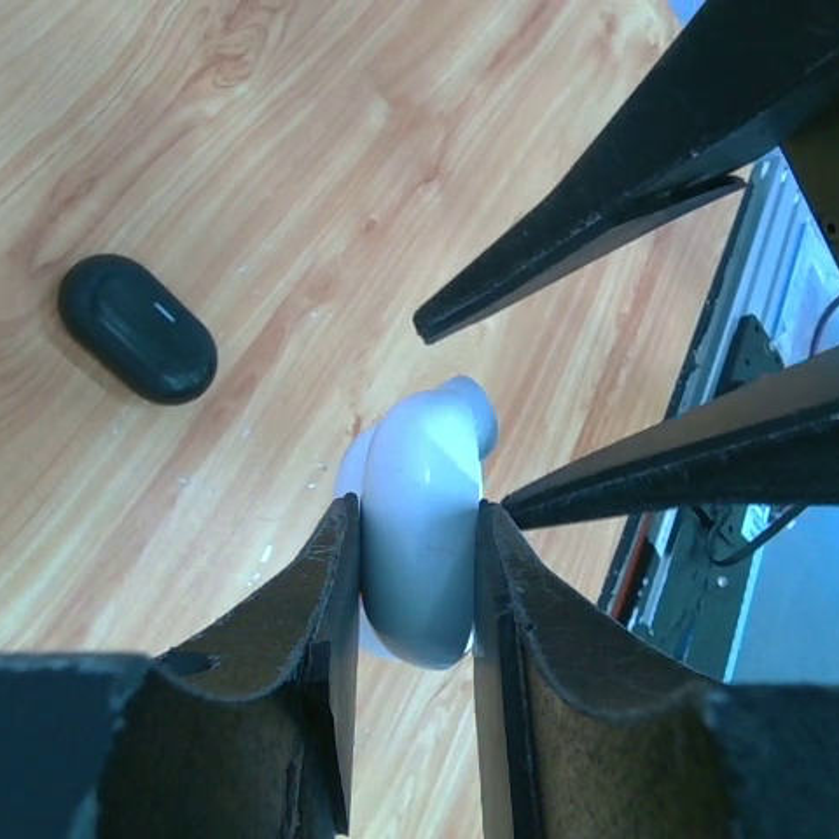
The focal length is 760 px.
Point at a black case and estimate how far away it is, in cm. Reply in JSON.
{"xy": [138, 325], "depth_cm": 28.7}
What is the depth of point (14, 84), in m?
0.289
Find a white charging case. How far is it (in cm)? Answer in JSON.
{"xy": [427, 526], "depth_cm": 13.2}
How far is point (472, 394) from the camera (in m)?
0.150
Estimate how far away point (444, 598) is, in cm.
13.1
